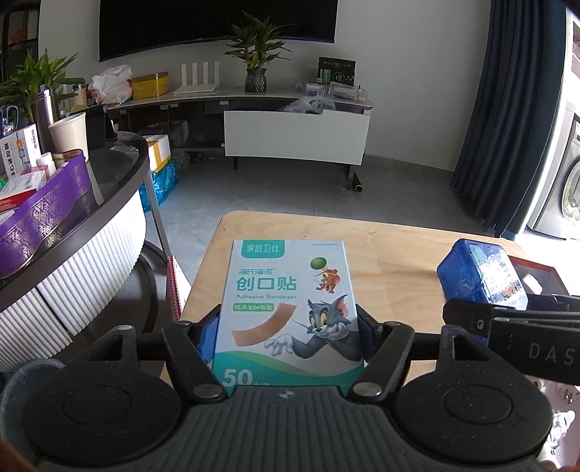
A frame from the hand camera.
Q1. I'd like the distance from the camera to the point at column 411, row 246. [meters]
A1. Roughly 0.371 m.

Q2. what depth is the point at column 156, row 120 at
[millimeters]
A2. Around 1110 mm.

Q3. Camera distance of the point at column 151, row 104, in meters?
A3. Close to 1.027 m.

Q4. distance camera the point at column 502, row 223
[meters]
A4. Close to 0.995 m.

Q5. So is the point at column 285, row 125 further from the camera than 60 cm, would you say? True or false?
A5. true

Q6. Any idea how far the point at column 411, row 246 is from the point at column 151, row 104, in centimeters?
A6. 125.2 cm

